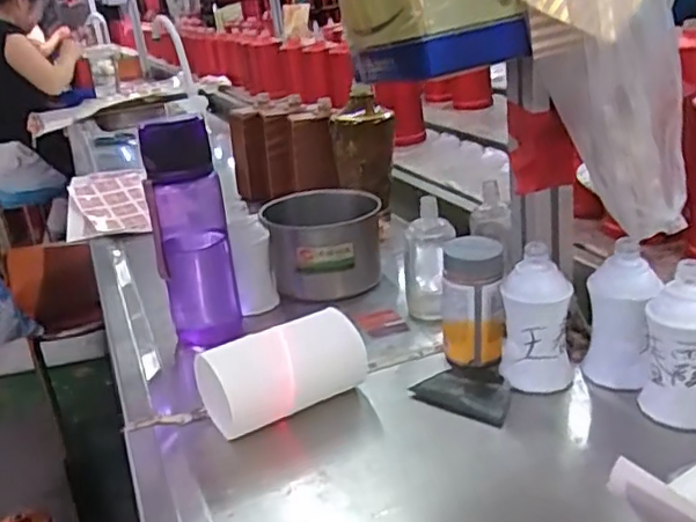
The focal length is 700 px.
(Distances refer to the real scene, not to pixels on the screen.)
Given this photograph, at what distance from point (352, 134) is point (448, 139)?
1.243ft

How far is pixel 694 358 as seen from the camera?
0.513 metres

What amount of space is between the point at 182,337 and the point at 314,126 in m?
0.432

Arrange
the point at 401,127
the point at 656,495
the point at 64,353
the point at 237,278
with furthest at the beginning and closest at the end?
the point at 64,353 > the point at 401,127 > the point at 237,278 > the point at 656,495

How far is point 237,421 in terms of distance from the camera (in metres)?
0.565

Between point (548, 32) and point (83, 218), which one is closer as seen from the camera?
point (548, 32)

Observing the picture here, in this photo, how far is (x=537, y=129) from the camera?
0.582m

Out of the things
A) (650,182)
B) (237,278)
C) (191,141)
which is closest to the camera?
(650,182)

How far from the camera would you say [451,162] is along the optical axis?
1.232 m

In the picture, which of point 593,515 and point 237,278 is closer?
point 593,515

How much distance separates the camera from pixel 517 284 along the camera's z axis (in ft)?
1.893

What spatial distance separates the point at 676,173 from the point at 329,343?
289 mm

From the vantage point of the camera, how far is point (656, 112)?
0.488 metres

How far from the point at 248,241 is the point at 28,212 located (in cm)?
216.3

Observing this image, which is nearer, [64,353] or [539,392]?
[539,392]

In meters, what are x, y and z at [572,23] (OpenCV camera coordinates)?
(0.160, -0.169, 0.502)

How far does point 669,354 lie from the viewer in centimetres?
51.8

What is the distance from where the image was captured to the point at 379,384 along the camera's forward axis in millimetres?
623

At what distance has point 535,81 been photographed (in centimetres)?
57.9

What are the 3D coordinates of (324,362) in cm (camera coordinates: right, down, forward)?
(-1.9, 8.4, 58.5)

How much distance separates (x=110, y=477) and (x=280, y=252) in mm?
1319

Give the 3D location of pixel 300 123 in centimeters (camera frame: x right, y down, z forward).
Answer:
(-7.1, -20.7, 105.1)

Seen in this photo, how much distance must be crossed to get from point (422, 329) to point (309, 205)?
24.1cm
